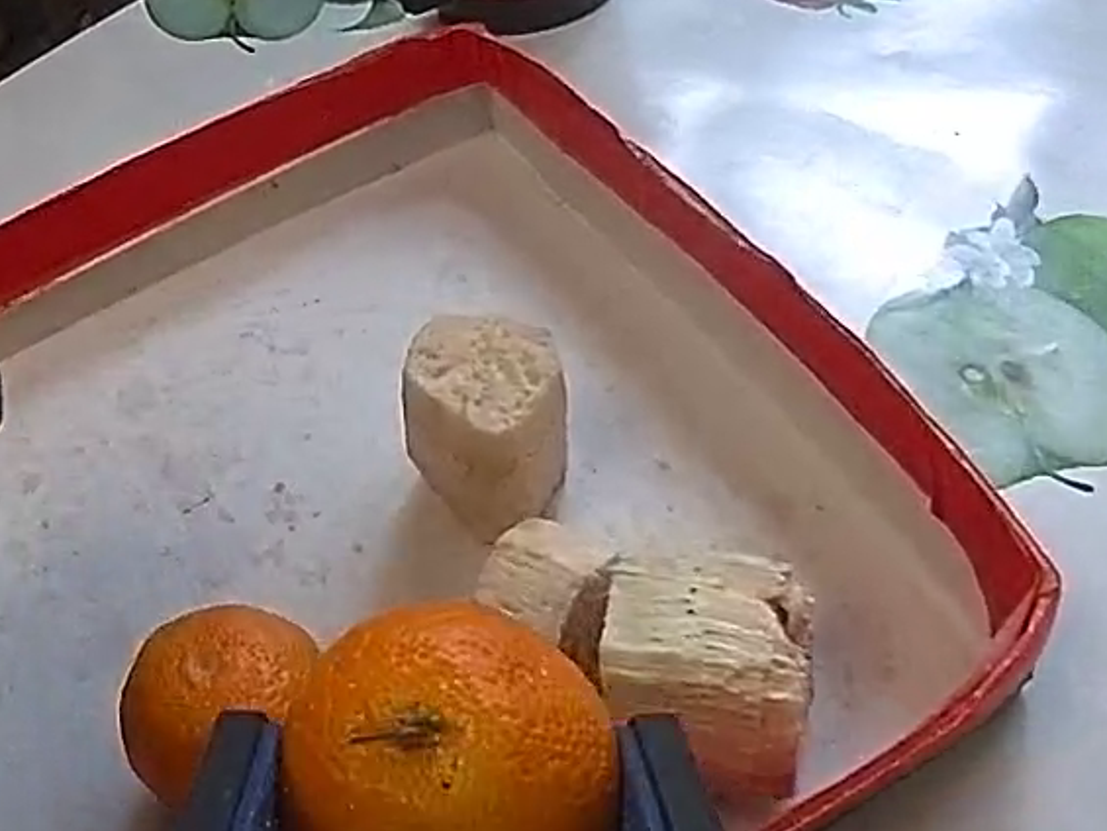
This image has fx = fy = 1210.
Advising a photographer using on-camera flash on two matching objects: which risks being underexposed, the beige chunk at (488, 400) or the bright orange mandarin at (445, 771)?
the beige chunk
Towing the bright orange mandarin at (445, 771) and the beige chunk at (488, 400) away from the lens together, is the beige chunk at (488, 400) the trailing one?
no
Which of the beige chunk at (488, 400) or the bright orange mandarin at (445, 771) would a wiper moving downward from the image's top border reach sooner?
the beige chunk
